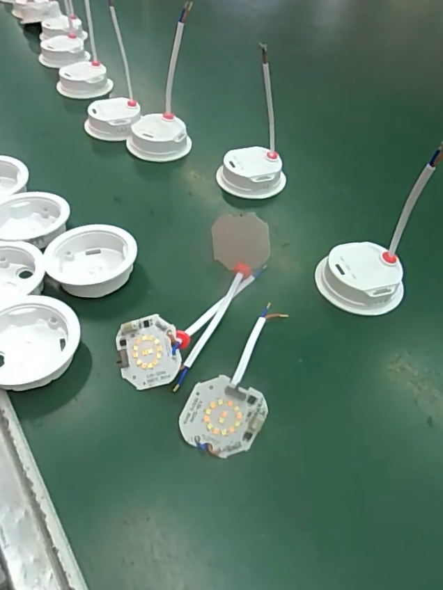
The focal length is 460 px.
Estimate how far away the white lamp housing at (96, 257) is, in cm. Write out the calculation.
Opposite edges: (43, 255), (137, 255)
Real size ≈ 7.8 cm
Size in pixels = 137 - 43 = 94 px
Distance = focal length · real size / size in pixels = 460 · 7.8 / 94 = 38.2 cm
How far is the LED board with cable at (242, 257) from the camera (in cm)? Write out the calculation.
Opposite edges: (218, 217), (176, 391)
Real size ≈ 13.8 cm
Size in pixels = √((218 - 176)² + (391 - 217)²) = 179 px
Distance = focal length · real size / size in pixels = 460 · 13.8 / 179 = 35.5 cm
